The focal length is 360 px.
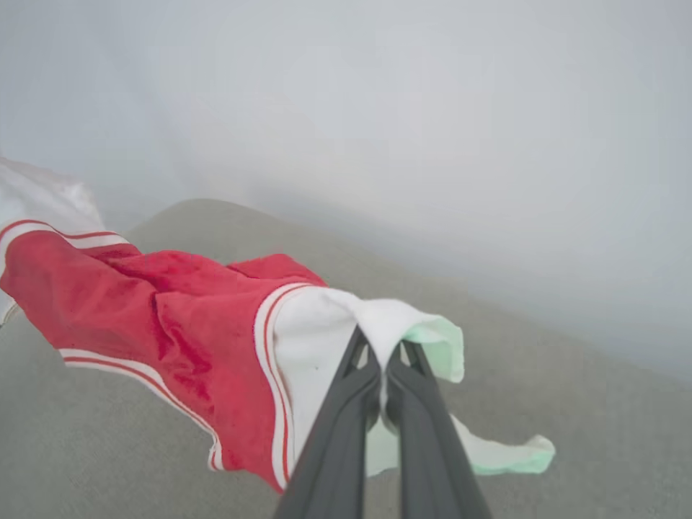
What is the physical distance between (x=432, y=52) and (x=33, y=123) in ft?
2.905

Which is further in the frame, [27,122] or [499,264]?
[27,122]

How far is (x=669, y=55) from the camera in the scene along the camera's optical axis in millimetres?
285

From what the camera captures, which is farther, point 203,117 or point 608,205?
point 203,117

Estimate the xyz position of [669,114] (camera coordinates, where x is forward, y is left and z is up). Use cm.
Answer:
(31.0, -30.6, 13.8)

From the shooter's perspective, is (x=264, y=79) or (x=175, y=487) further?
(x=264, y=79)

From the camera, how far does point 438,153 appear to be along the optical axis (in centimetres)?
48.3

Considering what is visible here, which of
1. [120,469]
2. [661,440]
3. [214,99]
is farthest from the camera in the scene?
[214,99]

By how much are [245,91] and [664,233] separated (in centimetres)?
64.6

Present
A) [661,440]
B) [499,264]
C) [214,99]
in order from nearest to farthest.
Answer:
1. [661,440]
2. [499,264]
3. [214,99]

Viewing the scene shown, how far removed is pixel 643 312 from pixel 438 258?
11.77 inches

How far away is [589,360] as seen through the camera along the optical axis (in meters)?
0.355

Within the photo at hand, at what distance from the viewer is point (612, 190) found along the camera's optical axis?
38.2 centimetres

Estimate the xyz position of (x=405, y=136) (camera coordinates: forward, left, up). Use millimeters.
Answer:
(496, -83, 171)

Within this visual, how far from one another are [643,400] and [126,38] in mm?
1019

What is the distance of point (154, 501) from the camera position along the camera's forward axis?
0.328 metres

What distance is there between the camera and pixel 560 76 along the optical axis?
345 millimetres

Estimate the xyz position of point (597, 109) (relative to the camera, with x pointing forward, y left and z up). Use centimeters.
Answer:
(34.4, -25.6, 15.3)

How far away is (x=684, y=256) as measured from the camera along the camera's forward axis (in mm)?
379

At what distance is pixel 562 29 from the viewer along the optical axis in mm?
320

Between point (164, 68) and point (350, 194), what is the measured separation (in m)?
0.462

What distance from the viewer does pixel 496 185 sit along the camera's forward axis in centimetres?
46.3

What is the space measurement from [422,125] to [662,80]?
0.837 ft
